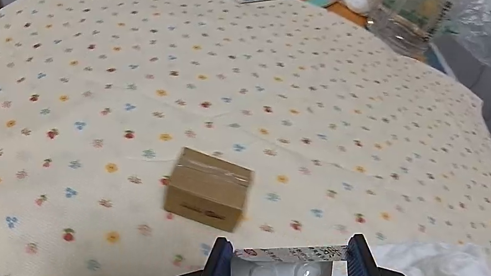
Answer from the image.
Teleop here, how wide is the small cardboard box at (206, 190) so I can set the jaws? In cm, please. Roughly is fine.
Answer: 4cm
